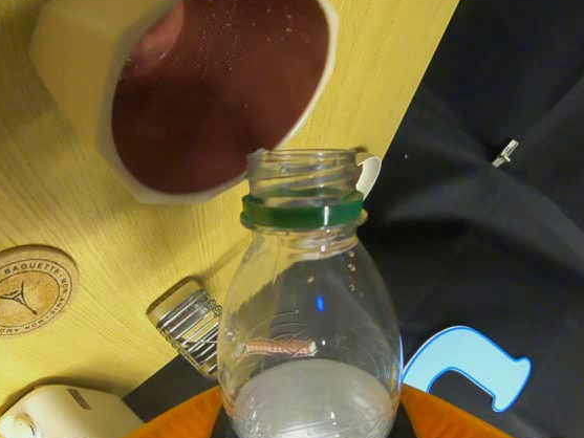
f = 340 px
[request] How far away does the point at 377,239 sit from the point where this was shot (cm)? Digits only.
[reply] 74.9
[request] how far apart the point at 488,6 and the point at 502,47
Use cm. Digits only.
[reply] 14.2
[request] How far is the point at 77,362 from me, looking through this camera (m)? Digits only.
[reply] 0.278
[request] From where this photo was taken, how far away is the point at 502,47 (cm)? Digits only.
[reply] 67.3
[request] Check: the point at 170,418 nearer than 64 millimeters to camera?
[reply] No
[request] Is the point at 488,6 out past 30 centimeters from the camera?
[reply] Yes
